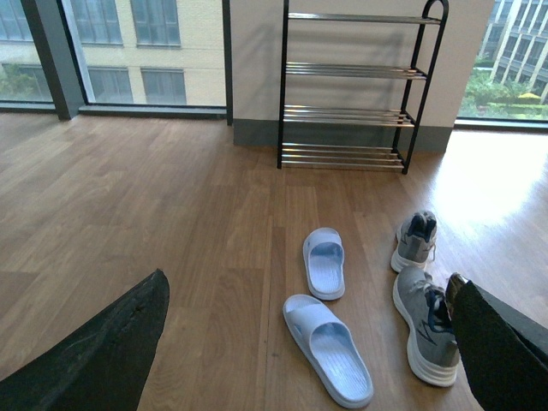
Q: Estimate the camera's range to the point at x=527, y=331. In meters, please.
A: 0.074 m
Q: How much distance separates the camera from the point at x=396, y=202? In meters, please.
A: 1.113 m
Q: Which one is closer to the lens, the point at x=155, y=191 or the point at x=74, y=62, in this image?
A: the point at x=155, y=191
Q: Quick sanity check: the point at x=78, y=50 more than 4 m out from the camera?
A: no
Q: At what distance from the camera does the point at x=311, y=197 appear? In meters, please.
A: 1.134 m
